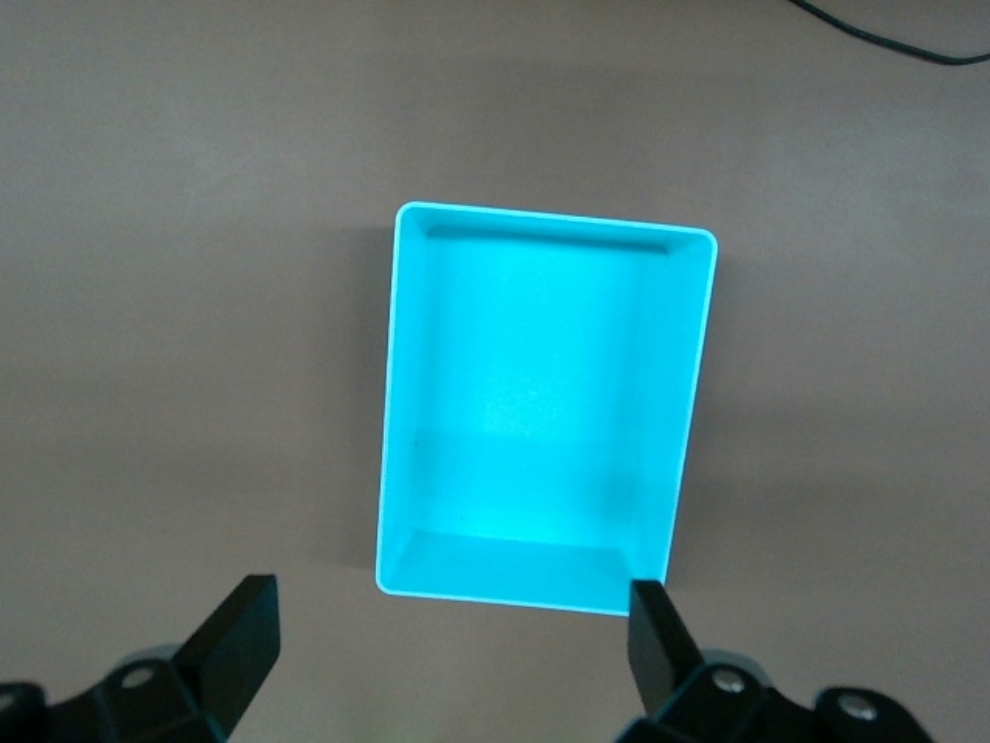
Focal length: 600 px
Q1. Going 16 cm along the direction the fingers point: short of the turquoise bin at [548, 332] still?
A1. Yes

Q2. Which way is the turquoise bin, left or right of the gripper jaws?
A2. Right

